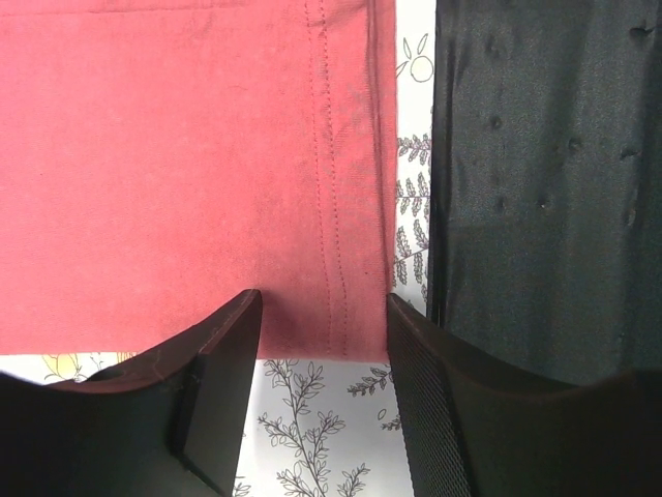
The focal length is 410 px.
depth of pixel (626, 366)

It's about 5.7 inches away.

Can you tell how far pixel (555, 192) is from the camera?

5.5 inches from the camera.

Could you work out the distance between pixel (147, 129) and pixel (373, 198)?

That's roughly 3.5 inches.

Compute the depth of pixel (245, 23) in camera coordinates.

Approximately 5.6 inches.

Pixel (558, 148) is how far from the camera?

Maybe 5.4 inches.

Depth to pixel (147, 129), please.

Estimated at 6.0 inches.

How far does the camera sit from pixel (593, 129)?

Approximately 5.3 inches.

